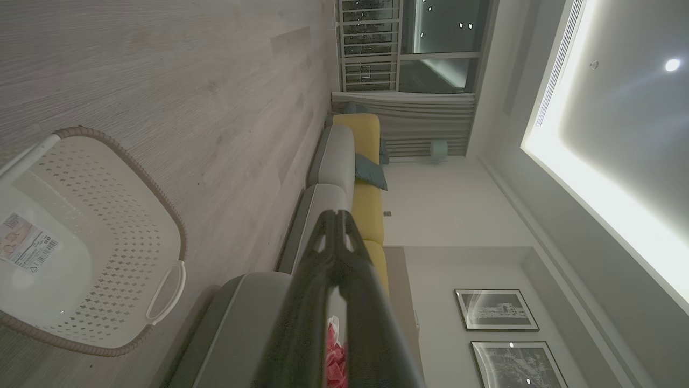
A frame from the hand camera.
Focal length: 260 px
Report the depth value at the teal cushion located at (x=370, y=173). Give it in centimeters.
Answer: From the lens, the teal cushion located at (x=370, y=173) is about 320.9 cm away.
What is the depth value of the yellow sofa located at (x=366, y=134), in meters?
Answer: Seen from the camera, the yellow sofa located at (x=366, y=134) lies at a depth of 3.347 m.
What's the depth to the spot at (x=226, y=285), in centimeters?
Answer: Relative to the camera, the spot at (x=226, y=285) sits at a depth of 81.5 cm.
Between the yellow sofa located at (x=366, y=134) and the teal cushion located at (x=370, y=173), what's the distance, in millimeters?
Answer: Straight-line distance, the yellow sofa located at (x=366, y=134) to the teal cushion located at (x=370, y=173): 525 mm.
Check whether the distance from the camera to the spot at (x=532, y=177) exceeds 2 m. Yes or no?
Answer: Yes
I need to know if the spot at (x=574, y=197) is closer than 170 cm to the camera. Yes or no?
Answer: No
